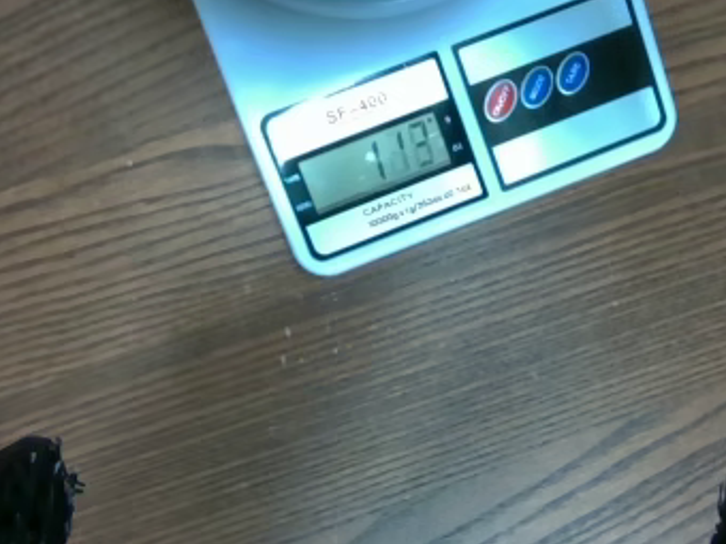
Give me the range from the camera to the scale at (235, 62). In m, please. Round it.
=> Around 0.24m.
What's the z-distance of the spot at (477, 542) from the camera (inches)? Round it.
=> It's about 11in away.
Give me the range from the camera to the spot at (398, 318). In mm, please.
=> It's 272mm away.
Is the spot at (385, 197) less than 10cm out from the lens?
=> no
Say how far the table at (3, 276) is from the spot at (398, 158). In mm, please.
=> My estimate is 156mm.
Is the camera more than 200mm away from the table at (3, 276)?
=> yes
